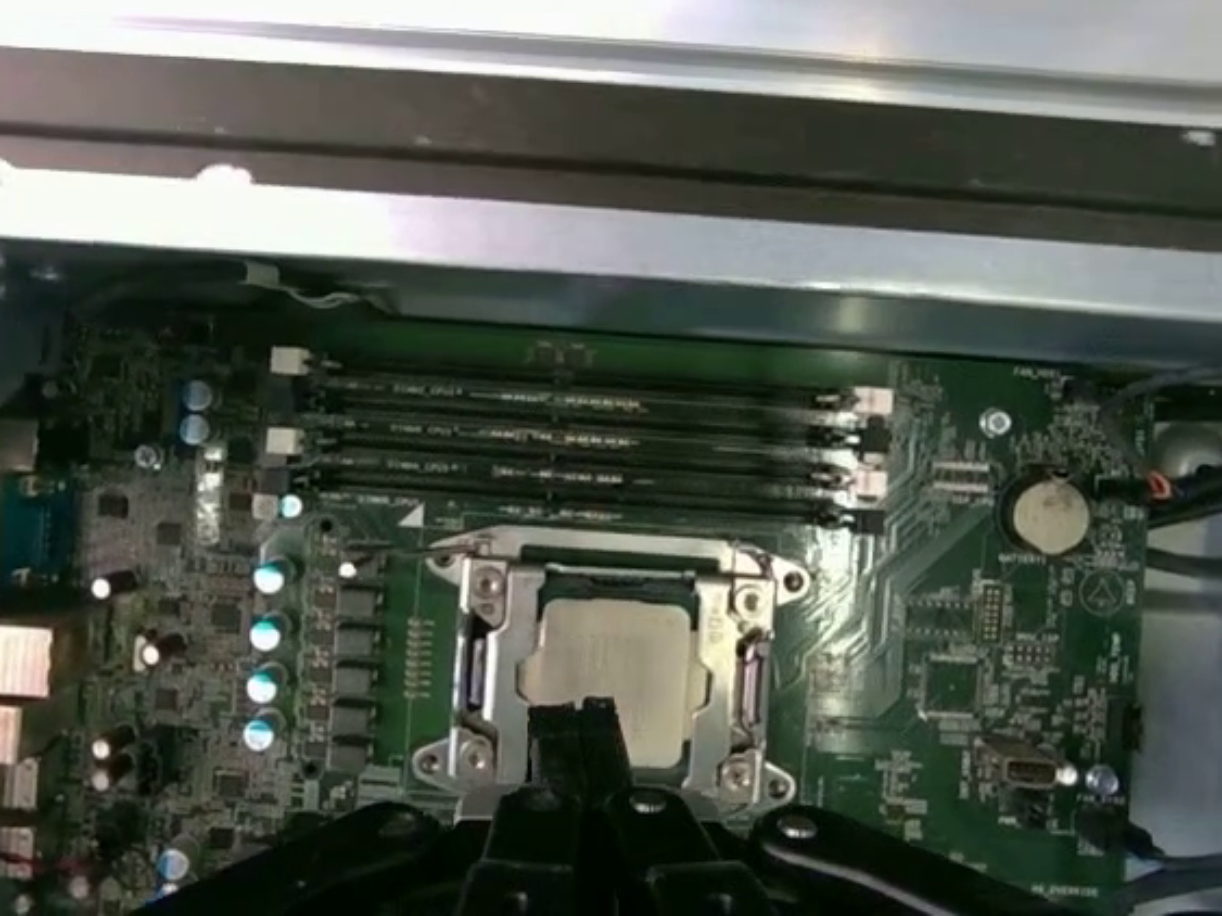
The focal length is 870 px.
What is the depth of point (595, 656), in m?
0.223
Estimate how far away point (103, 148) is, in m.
0.083
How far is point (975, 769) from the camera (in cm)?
23.1
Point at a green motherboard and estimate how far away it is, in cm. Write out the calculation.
Location: (945, 654)
Endpoints: (90, 613), (1140, 605)
Apparent span = √((1140 − 90)² + (613 − 605)²) = 1050 px
Actual span ≈ 28.3 cm
Distance = focal length × actual span / apparent span = 870 × 28.3 / 1050 = 23.4 cm
